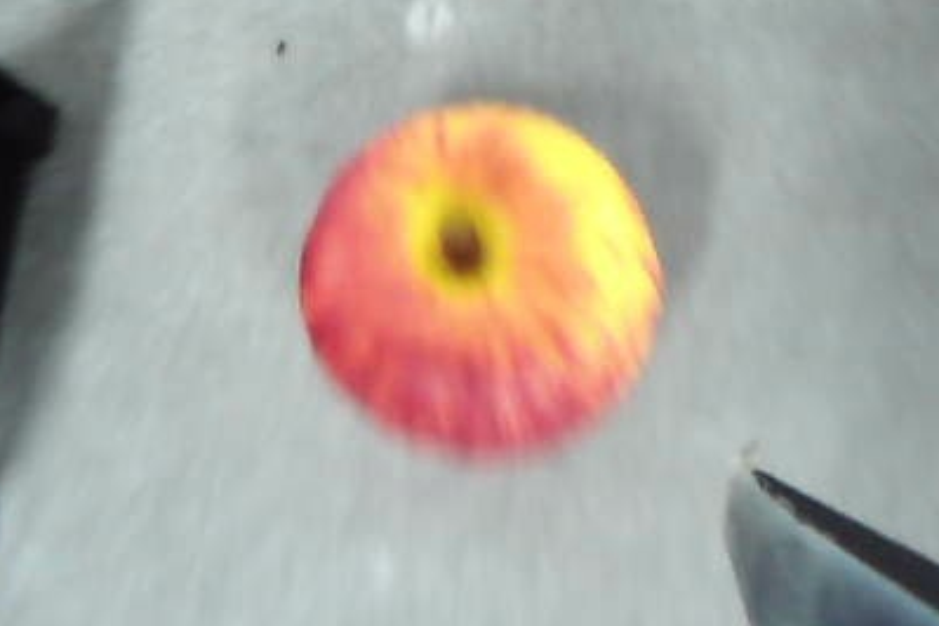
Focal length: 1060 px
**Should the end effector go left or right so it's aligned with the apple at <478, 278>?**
right

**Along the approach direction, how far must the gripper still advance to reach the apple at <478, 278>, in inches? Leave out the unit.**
2.9

